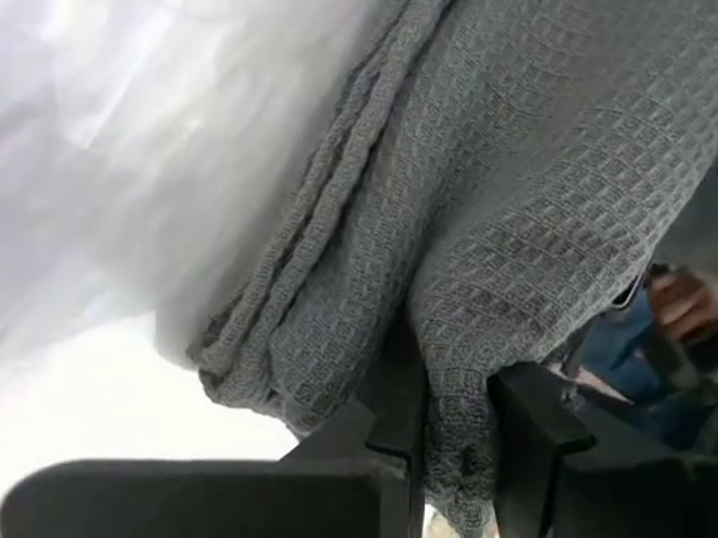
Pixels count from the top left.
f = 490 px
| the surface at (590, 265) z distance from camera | 8.4 cm. |
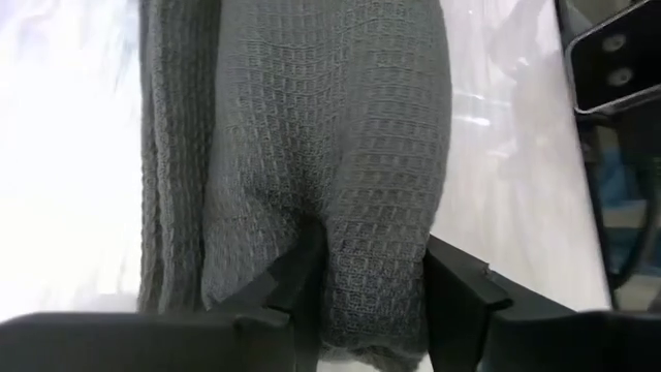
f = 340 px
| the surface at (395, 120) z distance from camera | 8.5 cm. |
